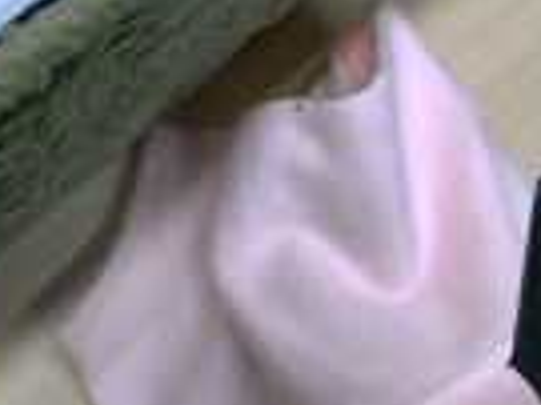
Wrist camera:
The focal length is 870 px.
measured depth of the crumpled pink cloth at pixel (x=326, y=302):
20.3 cm.
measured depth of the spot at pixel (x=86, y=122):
14.6 cm.
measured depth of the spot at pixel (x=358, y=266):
20.4 cm.
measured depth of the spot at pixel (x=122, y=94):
14.8 cm.
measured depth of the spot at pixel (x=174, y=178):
22.2 cm.
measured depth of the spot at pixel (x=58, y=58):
10.1 cm.
